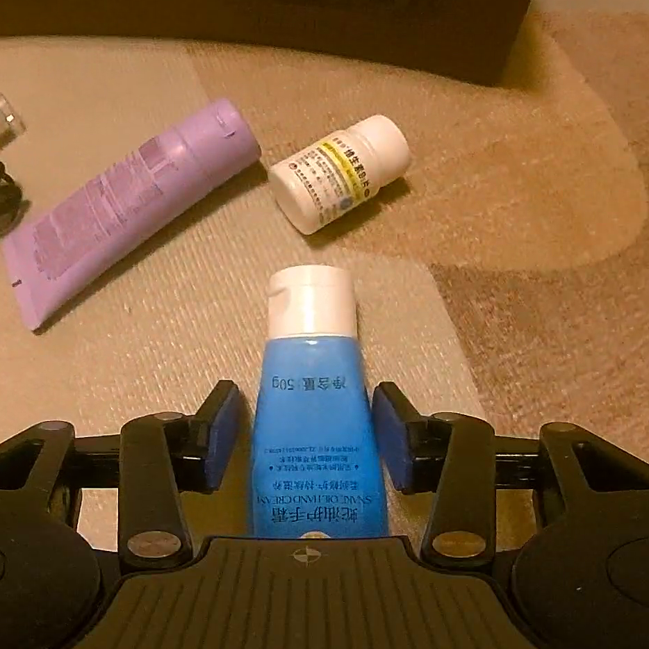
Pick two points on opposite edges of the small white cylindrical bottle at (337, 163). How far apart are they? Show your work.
Actual span: about 2.6 cm
Opposite edges: (323, 138), (360, 203)
Apparent span = sqrt((360 - 323)^2 + (203 - 138)^2) = 75 px
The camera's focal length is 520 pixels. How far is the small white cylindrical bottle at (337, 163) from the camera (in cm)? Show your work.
Distance from the camera = focal length * actual span / apparent span = 520 * 2.6 / 75 = 18.0 cm
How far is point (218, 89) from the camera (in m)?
0.22
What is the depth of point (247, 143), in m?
0.18
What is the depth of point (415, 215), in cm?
19.5
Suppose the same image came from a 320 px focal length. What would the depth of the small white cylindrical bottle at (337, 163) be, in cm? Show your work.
Distance from the camera = focal length * actual span / apparent span = 320 * 2.6 / 75 = 11.1 cm
